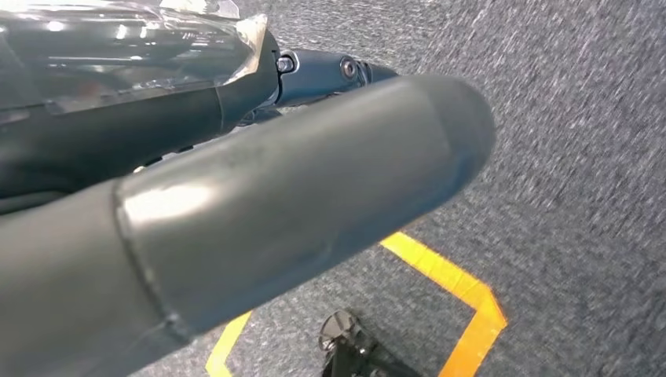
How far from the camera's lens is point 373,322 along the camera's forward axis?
501 millimetres

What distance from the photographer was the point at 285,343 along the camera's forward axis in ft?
1.905

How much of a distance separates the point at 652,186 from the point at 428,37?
13.32 inches

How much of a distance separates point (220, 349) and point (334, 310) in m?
0.280

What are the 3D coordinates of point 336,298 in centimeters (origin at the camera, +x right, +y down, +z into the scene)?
(0.6, 16.9, 53.9)

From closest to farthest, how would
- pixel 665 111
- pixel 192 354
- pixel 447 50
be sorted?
pixel 665 111 → pixel 447 50 → pixel 192 354

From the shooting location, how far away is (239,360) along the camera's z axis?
0.632m

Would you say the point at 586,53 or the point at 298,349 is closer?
the point at 586,53

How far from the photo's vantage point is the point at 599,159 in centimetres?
38.2

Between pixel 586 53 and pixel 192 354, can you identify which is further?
pixel 192 354

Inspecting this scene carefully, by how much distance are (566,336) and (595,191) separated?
0.545 feet

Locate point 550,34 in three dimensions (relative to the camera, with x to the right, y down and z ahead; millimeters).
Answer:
(274, -198, 424)

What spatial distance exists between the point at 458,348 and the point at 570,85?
35.3 cm

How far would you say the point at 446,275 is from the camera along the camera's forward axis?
17.87 inches

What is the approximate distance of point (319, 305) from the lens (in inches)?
21.85

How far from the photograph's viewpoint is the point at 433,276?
0.462 m

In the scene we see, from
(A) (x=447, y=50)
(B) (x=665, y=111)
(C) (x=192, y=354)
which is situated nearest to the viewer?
(B) (x=665, y=111)

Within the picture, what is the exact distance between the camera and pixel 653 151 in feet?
1.175

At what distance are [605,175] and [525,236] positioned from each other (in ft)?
0.353

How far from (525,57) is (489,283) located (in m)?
0.294

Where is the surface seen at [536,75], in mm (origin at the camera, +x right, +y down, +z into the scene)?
(258, -147, 427)

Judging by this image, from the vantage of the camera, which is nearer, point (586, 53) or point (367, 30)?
point (586, 53)

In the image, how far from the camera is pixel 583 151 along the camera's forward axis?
1.281 feet
